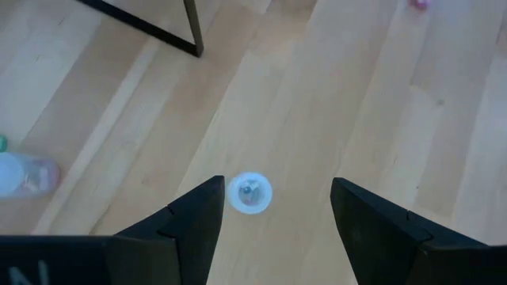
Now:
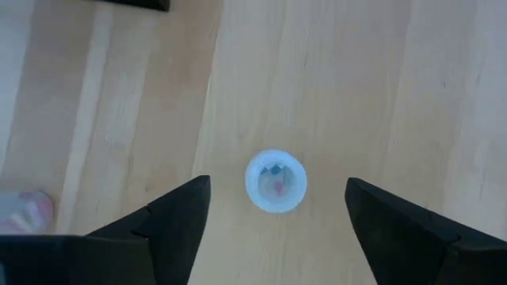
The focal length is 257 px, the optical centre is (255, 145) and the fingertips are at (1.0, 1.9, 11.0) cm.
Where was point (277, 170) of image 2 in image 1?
[255, 184]
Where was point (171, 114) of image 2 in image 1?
[180, 130]
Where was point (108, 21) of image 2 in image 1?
[153, 51]
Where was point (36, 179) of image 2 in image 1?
[54, 151]
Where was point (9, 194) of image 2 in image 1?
[28, 158]
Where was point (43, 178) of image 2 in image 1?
[60, 151]
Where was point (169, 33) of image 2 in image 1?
[196, 72]
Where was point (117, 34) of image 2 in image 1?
[157, 61]
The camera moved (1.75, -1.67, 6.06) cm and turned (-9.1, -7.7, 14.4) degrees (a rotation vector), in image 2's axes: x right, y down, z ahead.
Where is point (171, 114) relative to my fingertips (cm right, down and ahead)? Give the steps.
In image 1: (180, 130)
Lens distortion: small
Without the rotation = (180, 130) rotated by (9.1, 7.7, -14.4) degrees = (209, 105)
Parallax in x = 209 - 171 = 38 px
Pixels from centre = 209 - 255 = -46 px
Depth = (focal length * move right - pixels from centre * move ahead) / parallax = (257 * 1.75 - (-46) * 6.06) / 38 = (449.75 - (-278.76)) / 38 = 728.51 / 38 = 19.2 cm
Right of the camera = (x - centre x) * depth / focal length = (171 - 255) * 19.2 / 257 = -6.3 cm
Down from the camera = (y - centre y) * depth / focal length = (114 - 145) * 19.2 / 257 = -2.3 cm
Offset = (right, down, depth) - fingertips = (-6.3, -2.3, 19.2) - (1.0, 1.9, 11.0) = (-7.3, -4.2, 8.2) cm
Would closing now pinch that exact spot? no
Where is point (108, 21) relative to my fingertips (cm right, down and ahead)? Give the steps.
In image 1: (153, 51)
Lens distortion: small
Without the rotation = (153, 51) rotated by (9.1, 7.7, -14.4) degrees = (161, 33)
Parallax in x = 161 - 108 = 53 px
Pixels from centre = 161 - 255 = -94 px
Depth = (focal length * move right - pixels from centre * move ahead) / parallax = (257 * 1.75 - (-94) * 6.06) / 53 = (449.75 - (-569.64)) / 53 = 1019.39 / 53 = 19.2 cm
Right of the camera = (x - centre x) * depth / focal length = (108 - 255) * 19.2 / 257 = -11.0 cm
Down from the camera = (y - centre y) * depth / focal length = (21 - 145) * 19.2 / 257 = -9.3 cm
Offset = (right, down, depth) - fingertips = (-11.0, -9.3, 19.2) - (1.0, 1.9, 11.0) = (-12.0, -11.2, 8.2) cm
Would closing now pinch that exact spot? no
